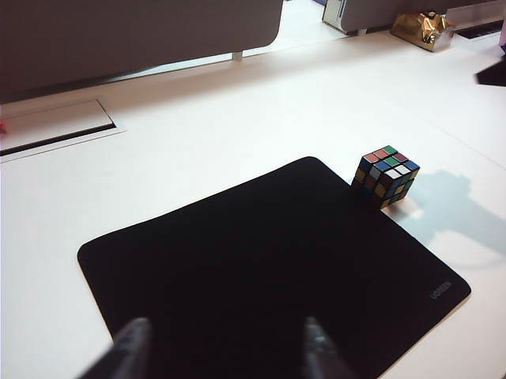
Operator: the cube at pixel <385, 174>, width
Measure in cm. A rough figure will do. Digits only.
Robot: 8
